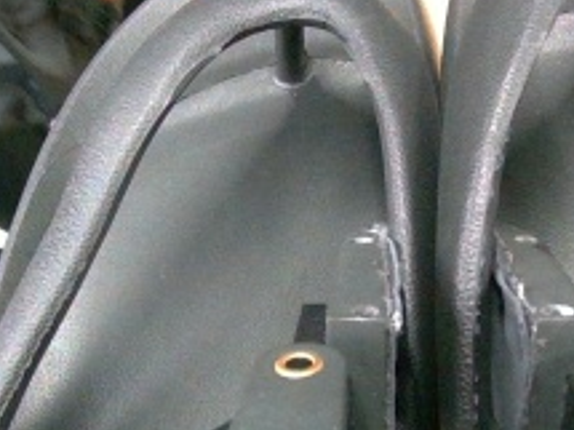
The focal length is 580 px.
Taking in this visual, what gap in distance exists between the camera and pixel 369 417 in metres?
0.076

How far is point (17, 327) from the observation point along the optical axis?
123 mm

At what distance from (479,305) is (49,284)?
84 millimetres

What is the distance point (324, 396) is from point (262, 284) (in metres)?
0.116

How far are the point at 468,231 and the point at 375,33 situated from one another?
5.6cm

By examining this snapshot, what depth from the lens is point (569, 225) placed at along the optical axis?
140mm

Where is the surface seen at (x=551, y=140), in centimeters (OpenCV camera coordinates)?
(7.5, -2.2, 15.7)

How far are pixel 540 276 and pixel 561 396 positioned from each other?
0.017 m

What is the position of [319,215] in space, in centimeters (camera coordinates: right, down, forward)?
(1.0, 0.0, 18.0)

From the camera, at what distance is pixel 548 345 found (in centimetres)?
7.0

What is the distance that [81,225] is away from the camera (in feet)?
0.413

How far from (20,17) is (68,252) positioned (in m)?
0.239

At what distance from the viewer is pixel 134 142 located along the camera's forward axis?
0.127 metres

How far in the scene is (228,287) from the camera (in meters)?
0.181

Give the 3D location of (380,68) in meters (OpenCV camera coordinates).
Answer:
(0.019, -0.030, 0.119)

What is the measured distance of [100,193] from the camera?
0.415ft

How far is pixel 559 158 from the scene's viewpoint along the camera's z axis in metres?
0.154
